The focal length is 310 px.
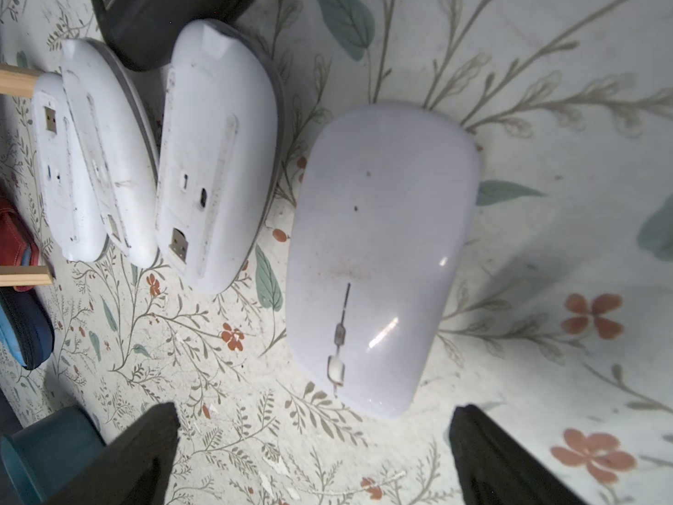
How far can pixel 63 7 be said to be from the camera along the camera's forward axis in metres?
0.17

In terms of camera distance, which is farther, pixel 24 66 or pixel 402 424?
pixel 24 66

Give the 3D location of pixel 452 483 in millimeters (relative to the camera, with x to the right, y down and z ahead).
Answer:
(49, 92, 139)

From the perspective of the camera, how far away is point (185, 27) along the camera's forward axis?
0.11 metres

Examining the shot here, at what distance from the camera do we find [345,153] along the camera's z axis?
99mm

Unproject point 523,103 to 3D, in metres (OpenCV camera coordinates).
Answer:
(0.052, -0.039, 0.090)

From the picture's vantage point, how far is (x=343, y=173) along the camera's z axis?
99 millimetres

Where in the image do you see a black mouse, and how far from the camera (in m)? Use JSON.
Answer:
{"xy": [157, 17], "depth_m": 0.109}

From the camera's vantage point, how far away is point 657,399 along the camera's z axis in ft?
0.32

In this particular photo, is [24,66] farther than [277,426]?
Yes

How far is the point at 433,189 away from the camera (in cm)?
9.0

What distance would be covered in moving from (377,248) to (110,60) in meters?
0.14

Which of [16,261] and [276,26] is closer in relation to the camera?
[276,26]

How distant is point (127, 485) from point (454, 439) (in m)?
0.09

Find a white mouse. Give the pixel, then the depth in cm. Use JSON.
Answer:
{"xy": [376, 241], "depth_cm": 9.7}

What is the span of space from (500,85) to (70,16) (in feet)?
0.80

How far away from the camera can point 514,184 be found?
9.7 cm

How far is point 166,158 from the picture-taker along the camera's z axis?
12.9 centimetres

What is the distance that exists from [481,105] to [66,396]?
550mm
